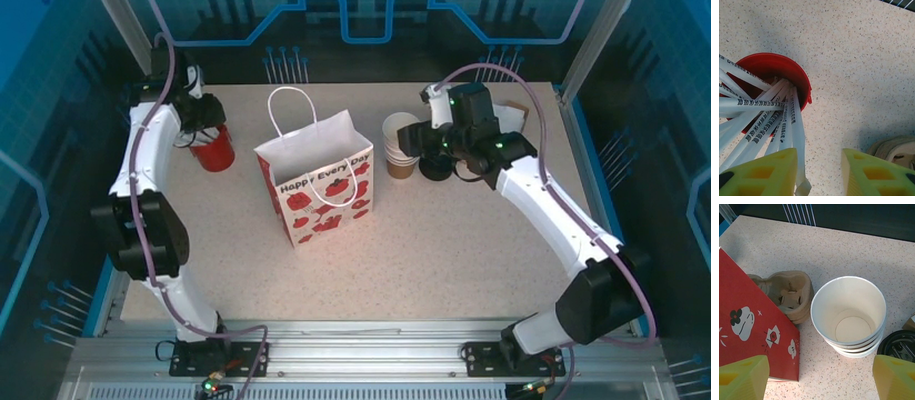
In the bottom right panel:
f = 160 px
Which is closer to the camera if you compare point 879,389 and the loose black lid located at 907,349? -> point 879,389
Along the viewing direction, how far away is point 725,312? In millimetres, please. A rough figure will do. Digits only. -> 161
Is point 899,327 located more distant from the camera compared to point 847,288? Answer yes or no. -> Yes
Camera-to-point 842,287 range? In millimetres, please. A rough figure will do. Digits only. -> 214
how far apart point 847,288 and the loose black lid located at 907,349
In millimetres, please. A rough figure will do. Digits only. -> 166
